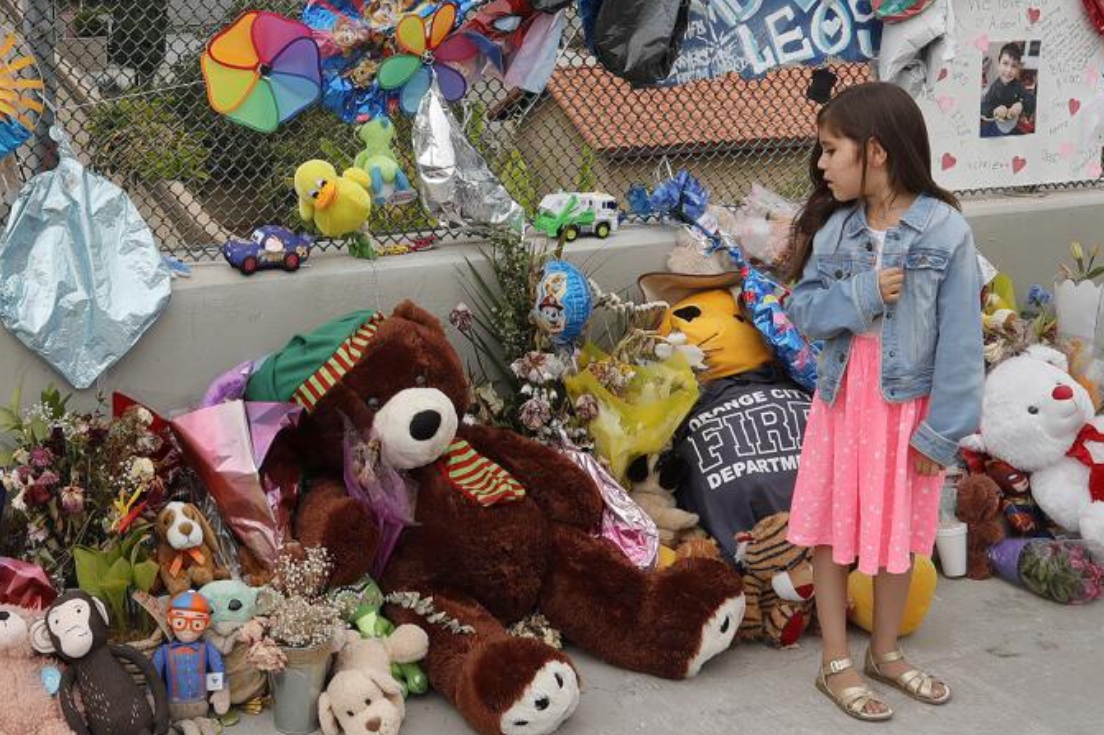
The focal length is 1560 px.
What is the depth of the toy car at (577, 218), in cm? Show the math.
Edge pixels: (535, 216), (621, 216)
True span ≈ 26.4 cm
Apparent span = 621 - 535 = 86 px
Distance = focal length * true span / apparent span = 1560 * 26.4 / 86 = 478.9 cm
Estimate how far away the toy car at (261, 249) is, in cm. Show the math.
Edge pixels: (222, 252), (311, 246)
True span ≈ 25.1 cm
Apparent span = sqrt((311 - 222)^2 + (252 - 246)^2) = 89 px
Distance = focal length * true span / apparent span = 1560 * 25.1 / 89 = 440.0 cm
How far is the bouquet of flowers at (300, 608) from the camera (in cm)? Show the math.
Edge pixels: (293, 541), (293, 669)
True span ≈ 28.5 cm
Apparent span = 669 - 541 = 128 px
Distance = focal length * true span / apparent span = 1560 * 28.5 / 128 = 347.3 cm
